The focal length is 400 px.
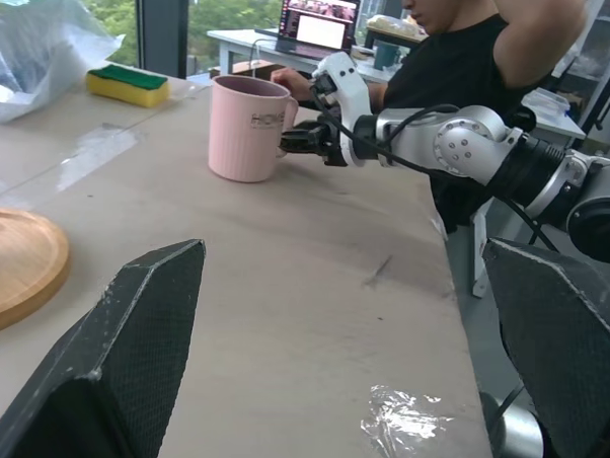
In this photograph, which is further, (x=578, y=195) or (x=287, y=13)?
(x=287, y=13)

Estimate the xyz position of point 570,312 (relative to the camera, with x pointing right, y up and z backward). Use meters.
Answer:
(0.046, -0.015, -0.069)

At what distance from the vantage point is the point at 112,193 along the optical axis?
1.248 ft

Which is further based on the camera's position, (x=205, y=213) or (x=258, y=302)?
(x=205, y=213)

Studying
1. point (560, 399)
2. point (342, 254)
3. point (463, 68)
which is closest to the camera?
point (560, 399)

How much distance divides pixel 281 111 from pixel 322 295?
0.698 feet

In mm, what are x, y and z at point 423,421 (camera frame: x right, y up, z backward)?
(71, -116, -238)

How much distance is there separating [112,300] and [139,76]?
0.640 metres

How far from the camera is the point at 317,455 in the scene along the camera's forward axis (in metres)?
0.207

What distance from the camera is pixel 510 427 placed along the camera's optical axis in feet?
1.200

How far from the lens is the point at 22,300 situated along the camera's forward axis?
240 mm

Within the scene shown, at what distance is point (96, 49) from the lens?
616 millimetres

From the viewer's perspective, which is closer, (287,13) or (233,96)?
(233,96)

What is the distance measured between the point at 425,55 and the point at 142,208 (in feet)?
2.521

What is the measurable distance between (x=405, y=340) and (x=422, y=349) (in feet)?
0.041

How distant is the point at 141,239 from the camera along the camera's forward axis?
0.327 meters

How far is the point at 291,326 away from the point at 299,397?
56 mm

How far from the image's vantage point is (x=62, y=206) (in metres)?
0.347

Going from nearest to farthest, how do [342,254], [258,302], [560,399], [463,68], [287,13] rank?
[560,399], [258,302], [342,254], [463,68], [287,13]

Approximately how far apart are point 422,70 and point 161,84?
577 mm

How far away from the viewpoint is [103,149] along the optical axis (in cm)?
45.3

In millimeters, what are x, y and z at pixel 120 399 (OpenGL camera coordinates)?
(-28, -26, -61)

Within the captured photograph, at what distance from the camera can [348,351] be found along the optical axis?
27.0 cm
